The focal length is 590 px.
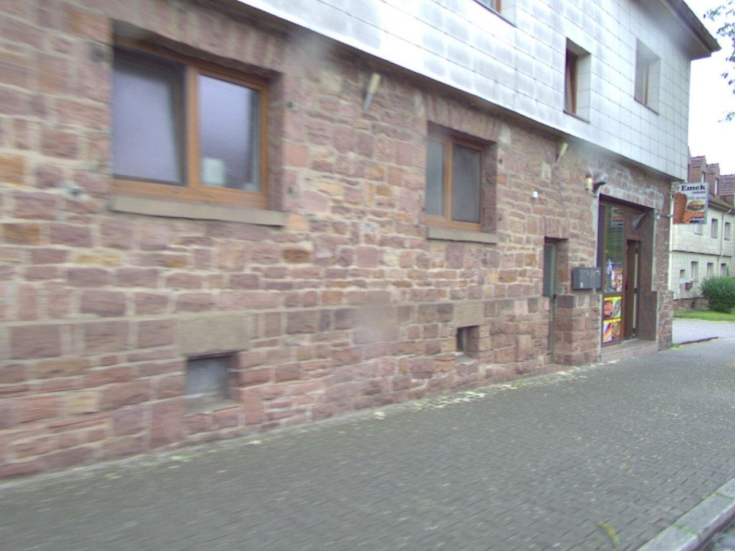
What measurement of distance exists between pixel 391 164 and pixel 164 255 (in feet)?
9.84

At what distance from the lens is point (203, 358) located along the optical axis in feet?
15.7

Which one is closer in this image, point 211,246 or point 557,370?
point 211,246

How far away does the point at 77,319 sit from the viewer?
3769 millimetres

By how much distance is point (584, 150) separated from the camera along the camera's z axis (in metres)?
10.7

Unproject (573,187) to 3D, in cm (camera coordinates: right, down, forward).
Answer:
(334, -139, 1024)

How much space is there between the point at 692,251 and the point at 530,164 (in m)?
30.4

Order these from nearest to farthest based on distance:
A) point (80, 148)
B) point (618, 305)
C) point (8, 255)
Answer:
point (8, 255)
point (80, 148)
point (618, 305)

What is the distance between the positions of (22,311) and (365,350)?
11.1 ft

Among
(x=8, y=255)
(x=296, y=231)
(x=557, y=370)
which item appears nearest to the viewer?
(x=8, y=255)

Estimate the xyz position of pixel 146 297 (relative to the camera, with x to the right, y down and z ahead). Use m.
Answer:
(-1.67, 0.16, 4.28)

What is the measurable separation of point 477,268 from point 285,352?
3.56 m

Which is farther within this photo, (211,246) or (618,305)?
(618,305)

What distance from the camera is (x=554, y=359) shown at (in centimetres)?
1033

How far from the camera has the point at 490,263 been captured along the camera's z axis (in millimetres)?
8224

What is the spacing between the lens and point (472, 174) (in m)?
8.35

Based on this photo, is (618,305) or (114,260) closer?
(114,260)

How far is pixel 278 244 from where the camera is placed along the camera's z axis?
17.4ft

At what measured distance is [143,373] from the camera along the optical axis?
411cm

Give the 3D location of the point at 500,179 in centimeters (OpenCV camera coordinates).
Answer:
(180, -127, 840)

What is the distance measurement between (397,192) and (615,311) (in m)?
7.65

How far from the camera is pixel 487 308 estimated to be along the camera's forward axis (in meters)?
7.97

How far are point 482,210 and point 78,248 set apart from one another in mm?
5851
